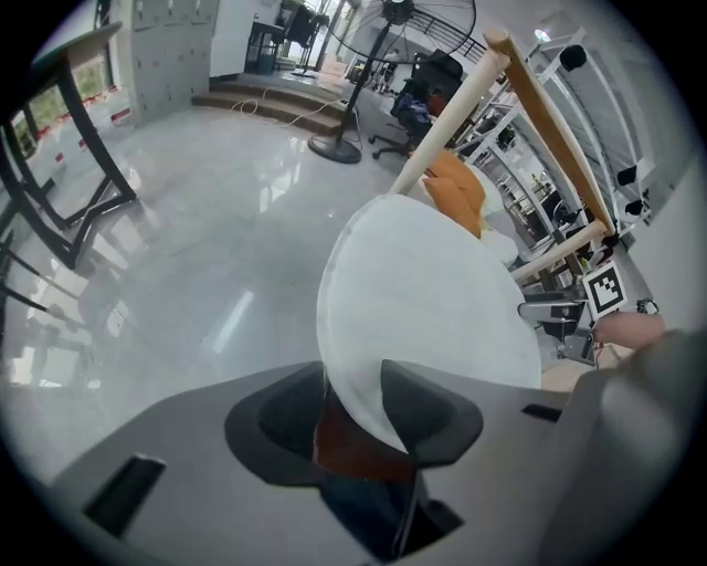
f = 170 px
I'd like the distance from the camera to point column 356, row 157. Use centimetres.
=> about 110.8 centimeters
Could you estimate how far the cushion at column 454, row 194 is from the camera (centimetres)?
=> about 69.5 centimeters
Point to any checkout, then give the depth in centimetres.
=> not in view
